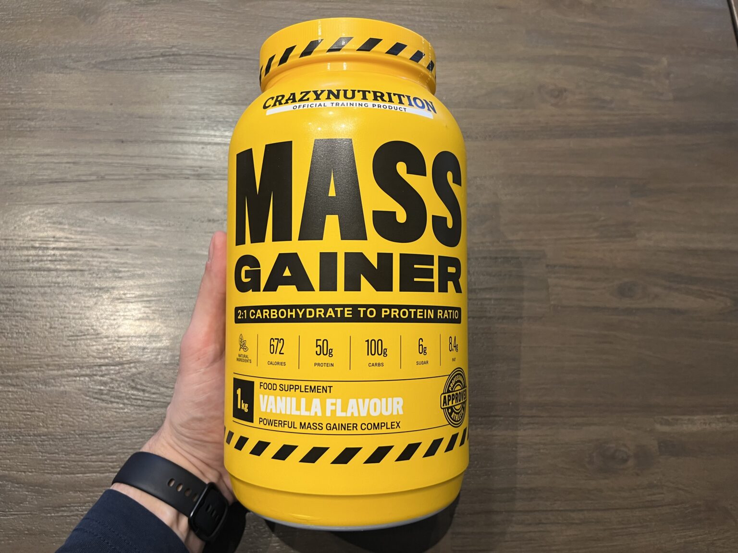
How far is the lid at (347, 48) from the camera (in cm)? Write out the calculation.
Opposite edges: (259, 56), (435, 57)
Physical size ~ 10.0 cm
Size in the image = sqrt((435 - 259)**2 + (57 - 56)**2) = 176 px
Focal length ~ 550 px
Depth = focal length * physical size / size in the image = 550 * 10.0 / 176 = 31.2 cm
